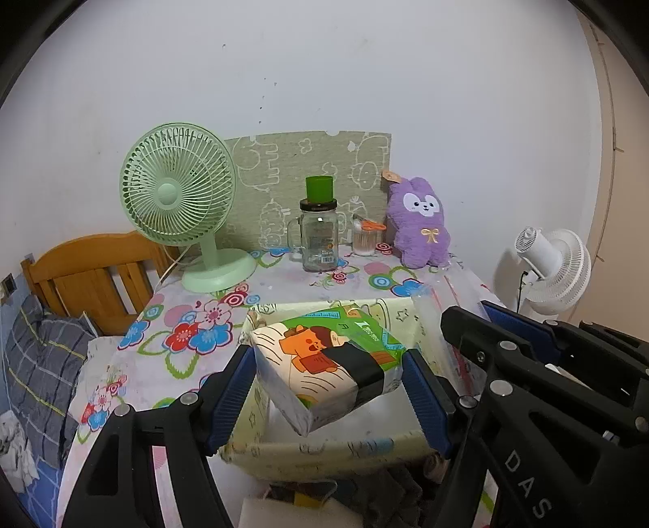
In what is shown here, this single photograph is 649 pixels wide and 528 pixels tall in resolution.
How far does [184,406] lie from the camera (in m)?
0.065

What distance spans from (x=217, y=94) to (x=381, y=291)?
56.0cm

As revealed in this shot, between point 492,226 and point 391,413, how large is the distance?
68.5 centimetres

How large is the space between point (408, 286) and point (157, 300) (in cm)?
50.0

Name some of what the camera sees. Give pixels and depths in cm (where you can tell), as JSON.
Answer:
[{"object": "wooden bed headboard", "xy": [93, 275]}, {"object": "purple plush bunny", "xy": [422, 223], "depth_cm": 49.1}, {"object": "white fan", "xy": [552, 267]}, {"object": "floral-clothed table", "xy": [195, 337], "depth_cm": 34.4}, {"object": "pale yellow fabric box", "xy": [316, 451], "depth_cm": 12.4}, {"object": "tissue pack", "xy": [325, 370], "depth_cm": 9.6}]

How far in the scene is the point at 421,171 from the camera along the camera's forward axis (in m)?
0.549

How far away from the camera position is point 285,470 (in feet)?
0.466

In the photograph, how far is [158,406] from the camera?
232 millimetres

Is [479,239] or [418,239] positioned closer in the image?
[418,239]

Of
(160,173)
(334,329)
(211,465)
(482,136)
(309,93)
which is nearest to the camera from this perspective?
(334,329)

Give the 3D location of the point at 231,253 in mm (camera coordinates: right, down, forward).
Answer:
(-221, -70, 546)

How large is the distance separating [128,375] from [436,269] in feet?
2.001

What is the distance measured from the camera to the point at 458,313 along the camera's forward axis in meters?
0.102

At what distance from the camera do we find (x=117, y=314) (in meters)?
0.638

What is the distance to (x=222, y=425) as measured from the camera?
7.0 centimetres

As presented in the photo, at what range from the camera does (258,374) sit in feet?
0.364

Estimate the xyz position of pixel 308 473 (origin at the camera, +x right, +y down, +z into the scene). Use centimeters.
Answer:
(-1.4, 14.4, 15.0)

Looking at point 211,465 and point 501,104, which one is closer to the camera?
point 211,465
